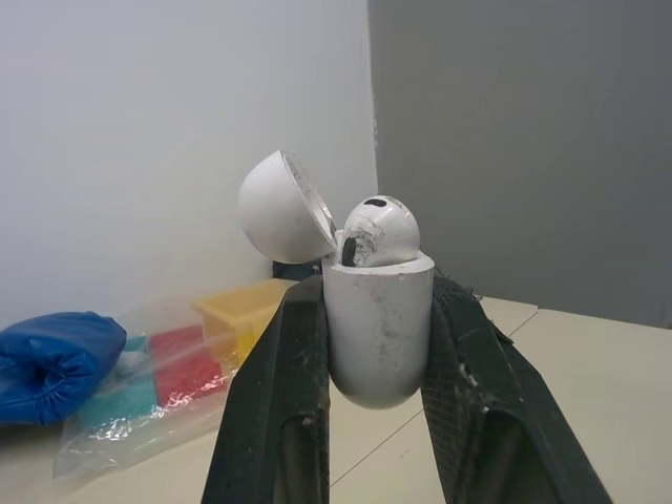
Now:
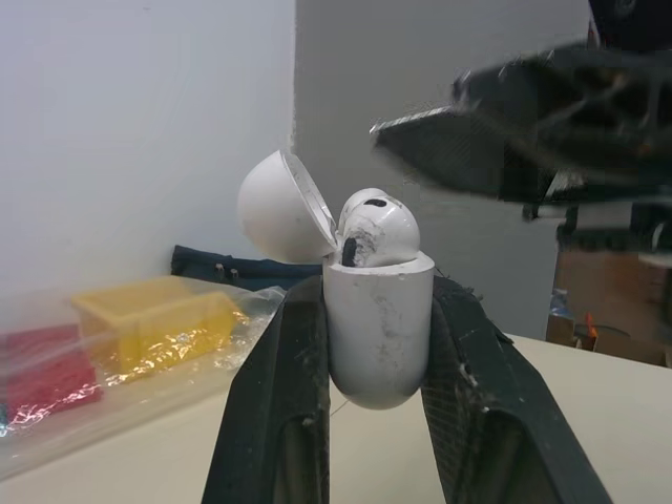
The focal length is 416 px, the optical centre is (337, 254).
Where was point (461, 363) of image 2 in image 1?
on the gripper
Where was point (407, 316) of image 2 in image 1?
moved
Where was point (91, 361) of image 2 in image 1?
[217, 357]
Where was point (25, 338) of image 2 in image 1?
[165, 338]
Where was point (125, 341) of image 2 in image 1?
[242, 339]
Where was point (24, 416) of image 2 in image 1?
[174, 401]
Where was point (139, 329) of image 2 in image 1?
[252, 328]
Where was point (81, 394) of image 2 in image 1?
[213, 384]
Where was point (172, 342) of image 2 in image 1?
hidden
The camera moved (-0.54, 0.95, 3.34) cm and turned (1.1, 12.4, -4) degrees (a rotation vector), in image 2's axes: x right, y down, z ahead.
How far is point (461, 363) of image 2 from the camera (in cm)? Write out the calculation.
Match in image 1: it moves with the camera, so can't triangulate
Estimated depth ≈ 6.3 cm
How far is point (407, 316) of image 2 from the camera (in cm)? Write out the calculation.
Match in image 1: it moved, so can't triangulate
Estimated depth ≈ 7.2 cm
